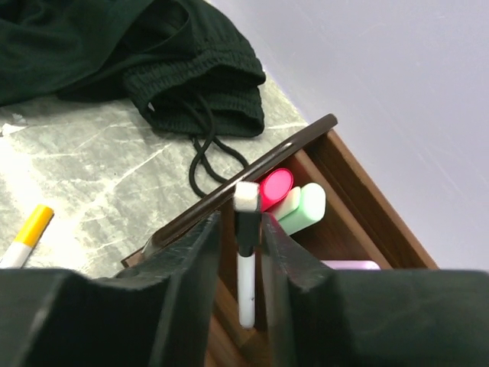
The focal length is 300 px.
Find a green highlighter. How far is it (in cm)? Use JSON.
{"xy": [309, 205], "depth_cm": 16.7}
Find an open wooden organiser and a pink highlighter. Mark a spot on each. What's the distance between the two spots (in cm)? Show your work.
Open wooden organiser: pixel (359, 206), depth ≈ 20.4 cm
Pink highlighter: pixel (275, 183), depth ≈ 17.9 cm
Gap across the image ≈ 6.1 cm
Depth gap = 20.4 - 17.9 = 2.5 cm
Total distance = √(gap across the image² + depth gap²) = √(6.1² + 2.5²) = 6.6 cm
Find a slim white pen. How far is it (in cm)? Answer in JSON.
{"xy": [246, 283], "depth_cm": 13.8}
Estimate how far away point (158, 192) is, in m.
0.273
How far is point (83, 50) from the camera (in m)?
0.254
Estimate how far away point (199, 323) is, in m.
0.096
